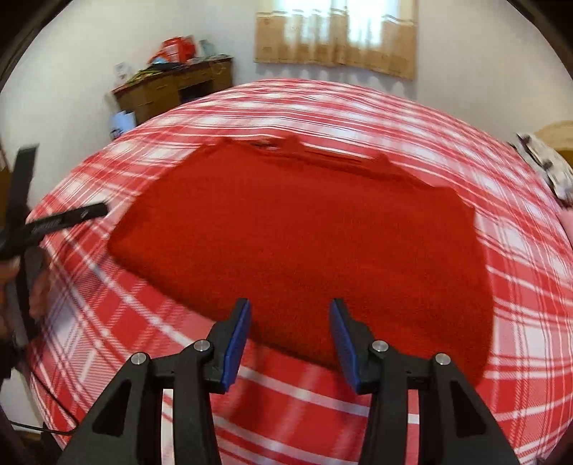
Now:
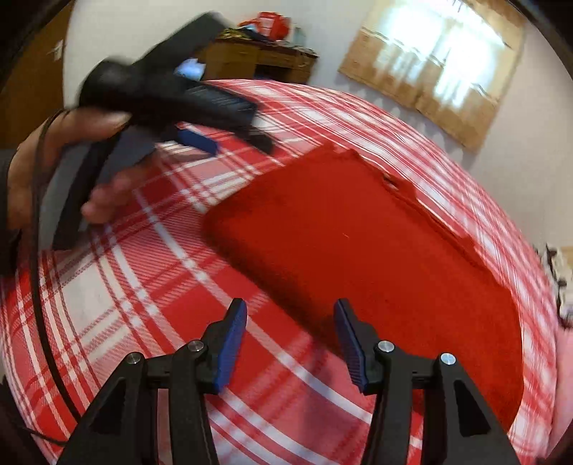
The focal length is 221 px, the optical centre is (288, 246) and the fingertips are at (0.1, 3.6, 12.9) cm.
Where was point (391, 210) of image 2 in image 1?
[275, 173]
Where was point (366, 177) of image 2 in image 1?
[240, 154]
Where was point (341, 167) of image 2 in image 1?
[213, 157]
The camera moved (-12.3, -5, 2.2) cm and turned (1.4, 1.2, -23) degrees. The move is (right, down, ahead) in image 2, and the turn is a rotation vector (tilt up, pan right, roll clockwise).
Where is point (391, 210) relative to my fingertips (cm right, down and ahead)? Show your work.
Same point in image 1: (275, 173)
Lens distortion: too large to triangulate
Estimated depth ≈ 24.0 cm
Right of the camera ≈ 12.4 cm
Down from the camera ≈ -4.3 cm
From the fingertips = (right, down, depth) − fingertips = (12.4, -4.3, 24.0) − (0.1, 3.6, 12.9) = (12.3, -7.9, 11.1) cm
Is that point where the fingertips would close? no
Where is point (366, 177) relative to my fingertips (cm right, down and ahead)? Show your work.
Same point in image 1: (240, 154)
Lens distortion: too large to triangulate
Estimated depth ≈ 26.1 cm
Right of the camera ≈ 10.1 cm
Down from the camera ≈ -8.9 cm
From the fingertips = (right, down, depth) − fingertips = (10.1, -8.9, 26.1) − (0.1, 3.6, 12.9) = (10.0, -12.5, 13.2) cm
Is that point where the fingertips would close? no
